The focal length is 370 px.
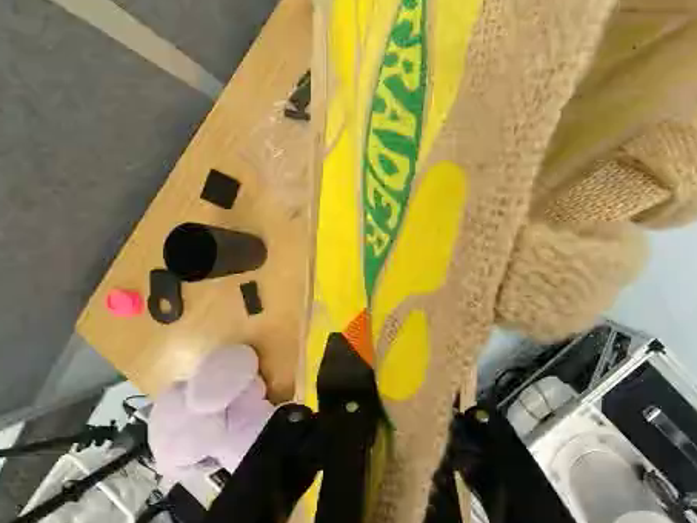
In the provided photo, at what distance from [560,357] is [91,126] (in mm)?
1101

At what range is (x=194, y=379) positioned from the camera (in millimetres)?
572

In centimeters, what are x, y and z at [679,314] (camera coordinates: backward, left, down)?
(-106.9, -105.1, 17.0)

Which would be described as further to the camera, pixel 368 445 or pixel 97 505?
pixel 97 505

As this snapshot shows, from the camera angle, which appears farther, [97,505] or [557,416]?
[97,505]

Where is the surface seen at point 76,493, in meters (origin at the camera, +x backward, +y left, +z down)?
(-0.703, 0.488, 0.417)

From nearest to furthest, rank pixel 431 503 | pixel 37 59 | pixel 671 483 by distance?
pixel 431 503 → pixel 37 59 → pixel 671 483

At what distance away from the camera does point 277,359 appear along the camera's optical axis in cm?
68.5

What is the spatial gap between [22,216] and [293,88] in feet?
1.57

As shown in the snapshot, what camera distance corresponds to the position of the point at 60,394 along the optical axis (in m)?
0.96

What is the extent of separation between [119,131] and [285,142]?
0.879 feet

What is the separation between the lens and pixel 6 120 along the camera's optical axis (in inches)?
20.57

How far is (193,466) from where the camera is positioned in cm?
57.1

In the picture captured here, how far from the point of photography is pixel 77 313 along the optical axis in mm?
842

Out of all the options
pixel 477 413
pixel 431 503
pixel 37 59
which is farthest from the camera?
pixel 37 59

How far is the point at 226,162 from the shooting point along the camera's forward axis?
0.71 meters

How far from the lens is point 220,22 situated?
0.66m

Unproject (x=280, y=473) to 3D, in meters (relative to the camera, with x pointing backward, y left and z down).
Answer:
(-0.111, 0.020, 0.062)

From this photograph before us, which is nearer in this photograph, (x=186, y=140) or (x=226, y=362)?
(x=226, y=362)

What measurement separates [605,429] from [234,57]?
1.03 metres

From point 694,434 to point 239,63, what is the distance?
1.17m

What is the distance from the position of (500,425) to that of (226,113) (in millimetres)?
739

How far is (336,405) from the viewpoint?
0.13 meters
